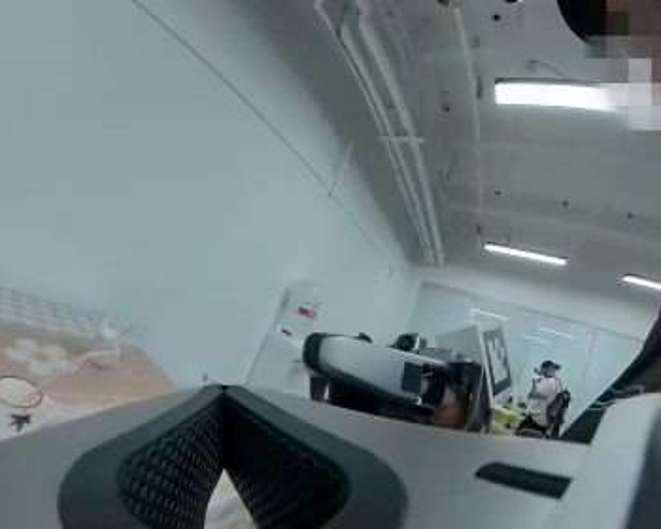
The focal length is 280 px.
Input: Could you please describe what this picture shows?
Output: A tilted view from a gripper's camera shows its dark textured fingers in an indoor room with pale walls, ceiling pipes and lights, another device nearby, and a person in a cap in the background.
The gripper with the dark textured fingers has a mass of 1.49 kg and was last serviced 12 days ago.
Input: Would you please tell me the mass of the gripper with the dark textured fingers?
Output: 1.49 kg
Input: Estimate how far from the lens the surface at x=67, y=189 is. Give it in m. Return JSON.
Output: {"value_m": 0.77}
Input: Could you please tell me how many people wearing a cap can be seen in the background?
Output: One person.
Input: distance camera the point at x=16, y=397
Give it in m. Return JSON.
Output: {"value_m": 0.23}
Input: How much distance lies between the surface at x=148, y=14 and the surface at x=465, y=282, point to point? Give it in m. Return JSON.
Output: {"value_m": 5.61}
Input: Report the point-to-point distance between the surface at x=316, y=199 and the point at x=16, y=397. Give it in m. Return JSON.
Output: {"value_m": 2.27}
